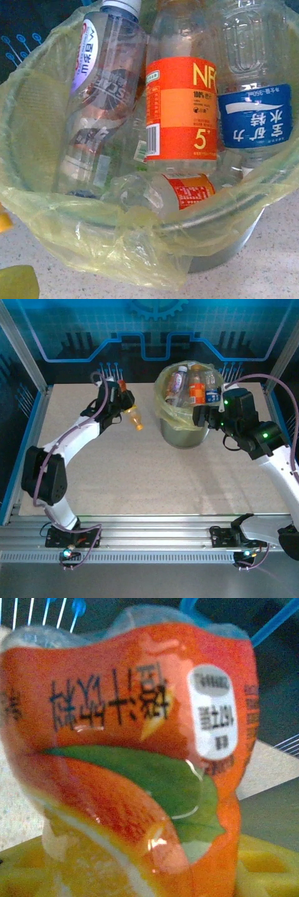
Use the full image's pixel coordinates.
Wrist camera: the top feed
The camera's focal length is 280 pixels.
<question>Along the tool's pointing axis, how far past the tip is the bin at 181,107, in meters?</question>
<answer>roughly 0.140 meters</answer>
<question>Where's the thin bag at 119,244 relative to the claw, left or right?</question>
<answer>left</answer>
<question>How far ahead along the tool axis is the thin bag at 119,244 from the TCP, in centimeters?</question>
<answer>roughly 5.6 centimeters</answer>
